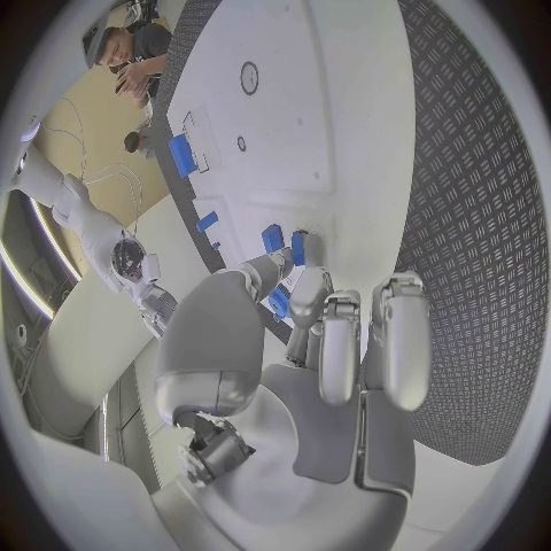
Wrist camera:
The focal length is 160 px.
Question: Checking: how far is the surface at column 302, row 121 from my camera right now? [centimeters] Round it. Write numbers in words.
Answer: Eight centimetres

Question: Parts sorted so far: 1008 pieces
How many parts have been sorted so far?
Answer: 1008 pieces

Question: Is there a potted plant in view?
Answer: No, there isn't one.

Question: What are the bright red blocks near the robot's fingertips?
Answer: They are blue, not red.

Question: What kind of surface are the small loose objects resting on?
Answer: They are on a smooth white surface with a dark textured border.

